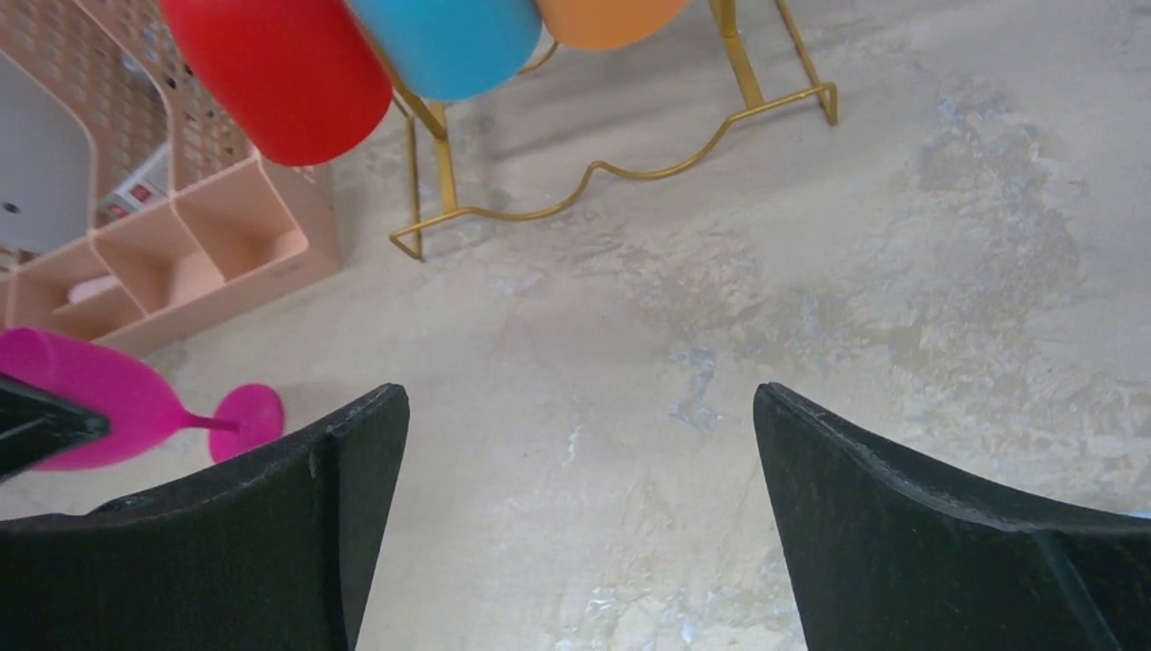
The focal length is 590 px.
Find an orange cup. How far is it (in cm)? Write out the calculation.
Pixel: (612, 30)
Edges: (546, 25), (665, 25)
Apparent size = 665 - 546 = 119 px
Physical size: about 5.9 cm
Depth = focal length * physical size / apparent size = 590 * 5.9 / 119 = 29.3 cm
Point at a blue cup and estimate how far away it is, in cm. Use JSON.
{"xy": [458, 44], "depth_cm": 27.2}
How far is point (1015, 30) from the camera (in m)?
0.42
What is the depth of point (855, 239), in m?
0.40
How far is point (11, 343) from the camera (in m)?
0.35
